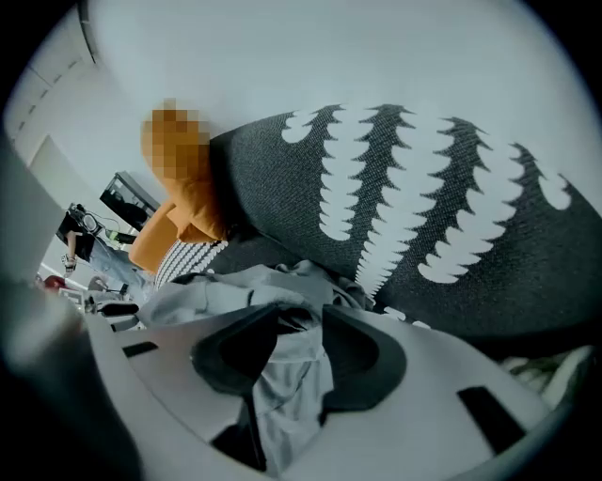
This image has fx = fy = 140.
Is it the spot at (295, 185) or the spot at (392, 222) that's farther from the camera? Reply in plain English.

The spot at (295, 185), it's more distant.

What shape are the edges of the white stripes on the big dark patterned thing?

Jagged, like saw teeth.

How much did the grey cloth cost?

Can't tell from the photo.

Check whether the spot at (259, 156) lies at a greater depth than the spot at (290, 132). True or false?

true

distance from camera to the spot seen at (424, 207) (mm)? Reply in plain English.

I'd say 94 millimetres.

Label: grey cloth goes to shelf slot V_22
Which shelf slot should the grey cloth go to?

The grey cloth should go to shelf slot V_22.

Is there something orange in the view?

Yes, there is.

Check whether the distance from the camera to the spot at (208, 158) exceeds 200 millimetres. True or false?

true

